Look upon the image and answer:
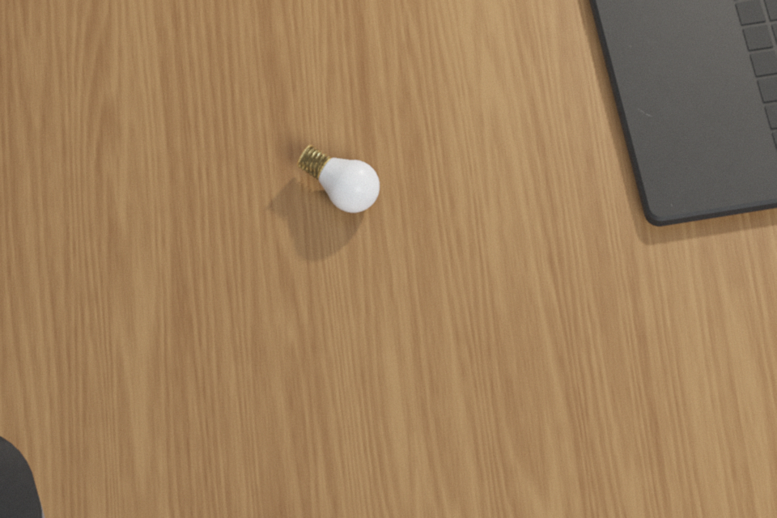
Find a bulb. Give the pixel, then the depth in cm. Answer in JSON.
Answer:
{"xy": [341, 179], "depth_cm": 156.2}

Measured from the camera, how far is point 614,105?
5.327 ft

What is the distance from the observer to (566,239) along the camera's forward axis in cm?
158.3

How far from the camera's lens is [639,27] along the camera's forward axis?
5.364 ft

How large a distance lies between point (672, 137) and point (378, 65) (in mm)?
192

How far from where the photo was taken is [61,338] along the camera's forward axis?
1.545 m

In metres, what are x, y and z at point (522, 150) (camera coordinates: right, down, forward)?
(0.084, -0.068, 1.608)

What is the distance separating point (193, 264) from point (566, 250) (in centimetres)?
22.9

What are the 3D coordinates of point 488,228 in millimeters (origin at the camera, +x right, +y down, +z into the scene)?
(62, -19, 1584)

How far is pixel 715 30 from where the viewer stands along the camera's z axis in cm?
163.5

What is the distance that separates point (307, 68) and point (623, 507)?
1.145 feet

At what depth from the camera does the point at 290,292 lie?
61.50 inches

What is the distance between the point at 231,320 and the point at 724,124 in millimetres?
333

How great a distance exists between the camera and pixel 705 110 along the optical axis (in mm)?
1611

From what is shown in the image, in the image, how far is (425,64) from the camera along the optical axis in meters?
1.632
